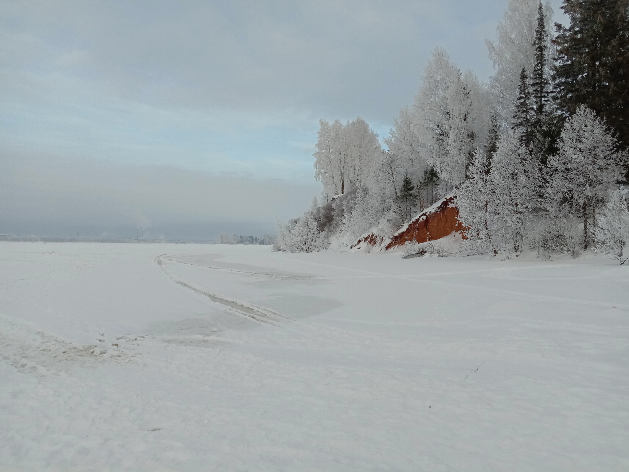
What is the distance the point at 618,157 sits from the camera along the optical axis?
53.7 ft

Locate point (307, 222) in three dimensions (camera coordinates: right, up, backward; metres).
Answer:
(-0.83, 1.61, -41.44)

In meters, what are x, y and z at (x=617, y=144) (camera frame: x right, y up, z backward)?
(14.96, 4.50, -16.98)

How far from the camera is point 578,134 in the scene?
16719 mm

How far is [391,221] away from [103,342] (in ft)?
89.9

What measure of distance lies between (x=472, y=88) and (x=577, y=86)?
6.77 meters

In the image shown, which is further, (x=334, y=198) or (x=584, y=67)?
(x=334, y=198)

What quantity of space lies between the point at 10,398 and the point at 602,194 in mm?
21365

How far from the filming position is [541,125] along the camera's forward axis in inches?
820

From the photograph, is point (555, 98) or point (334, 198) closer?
point (555, 98)

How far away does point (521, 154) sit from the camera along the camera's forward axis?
738 inches

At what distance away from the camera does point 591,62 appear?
1833cm

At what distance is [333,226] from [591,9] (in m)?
30.3

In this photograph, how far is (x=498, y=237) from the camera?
62.4 ft

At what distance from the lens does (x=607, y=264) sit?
12.6 m

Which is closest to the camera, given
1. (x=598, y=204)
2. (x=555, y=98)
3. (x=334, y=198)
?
(x=598, y=204)

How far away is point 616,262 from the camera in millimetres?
12891

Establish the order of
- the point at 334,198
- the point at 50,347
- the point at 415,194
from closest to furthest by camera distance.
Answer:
the point at 50,347 → the point at 415,194 → the point at 334,198

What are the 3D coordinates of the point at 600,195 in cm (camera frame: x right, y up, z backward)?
(1355, 192, -1631)

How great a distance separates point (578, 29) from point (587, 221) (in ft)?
37.0

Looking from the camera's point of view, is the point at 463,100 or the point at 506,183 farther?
the point at 463,100

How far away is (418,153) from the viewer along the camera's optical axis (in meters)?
31.7

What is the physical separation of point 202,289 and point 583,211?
18115mm
